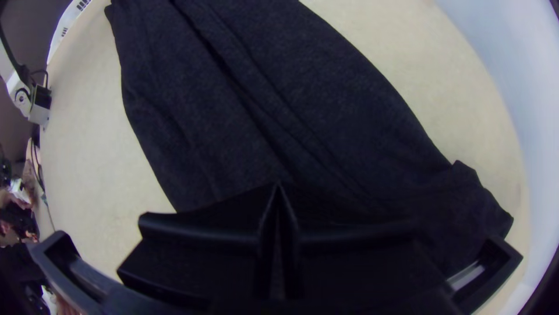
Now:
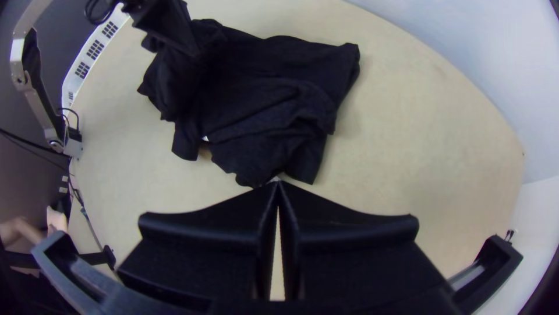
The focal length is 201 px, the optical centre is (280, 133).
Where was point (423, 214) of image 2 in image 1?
out of view
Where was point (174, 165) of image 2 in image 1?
hidden
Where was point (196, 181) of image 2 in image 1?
hidden
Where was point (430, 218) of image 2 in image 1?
out of view
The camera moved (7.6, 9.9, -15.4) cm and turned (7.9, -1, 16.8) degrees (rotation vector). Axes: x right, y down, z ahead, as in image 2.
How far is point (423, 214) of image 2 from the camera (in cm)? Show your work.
Match in image 1: out of view, so can't triangulate
Estimated depth: about 20.1 cm
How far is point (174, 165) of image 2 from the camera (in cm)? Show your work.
Match in image 1: hidden, so can't triangulate
Estimated depth: about 28.3 cm
